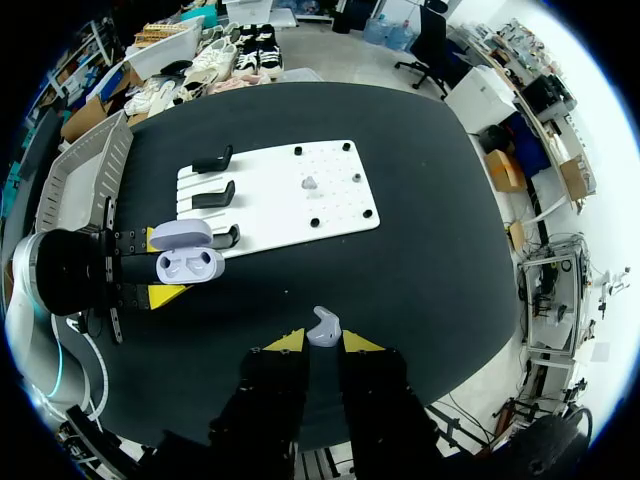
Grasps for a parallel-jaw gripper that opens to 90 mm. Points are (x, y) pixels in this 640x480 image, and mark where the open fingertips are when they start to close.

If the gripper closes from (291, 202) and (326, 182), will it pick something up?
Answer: Yes

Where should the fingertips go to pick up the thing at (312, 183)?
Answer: [[302, 180], [317, 198]]

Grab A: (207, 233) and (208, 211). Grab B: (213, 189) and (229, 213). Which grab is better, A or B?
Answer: B

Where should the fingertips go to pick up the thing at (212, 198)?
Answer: [[215, 189], [218, 215]]

